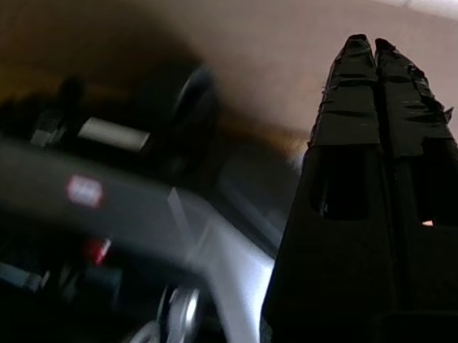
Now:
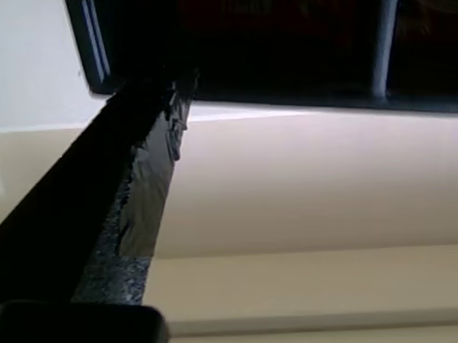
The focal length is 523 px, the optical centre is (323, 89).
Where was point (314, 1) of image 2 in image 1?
out of view
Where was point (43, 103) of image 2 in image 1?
out of view
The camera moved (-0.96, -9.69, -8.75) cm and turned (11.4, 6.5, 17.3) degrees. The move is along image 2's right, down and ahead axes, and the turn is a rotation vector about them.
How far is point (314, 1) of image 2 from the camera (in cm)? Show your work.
Same point in image 1: out of view, so can't triangulate
Depth ≈ 18.8 cm
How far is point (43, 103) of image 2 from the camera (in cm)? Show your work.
Same point in image 1: out of view, so can't triangulate
Depth ≈ 20.7 cm
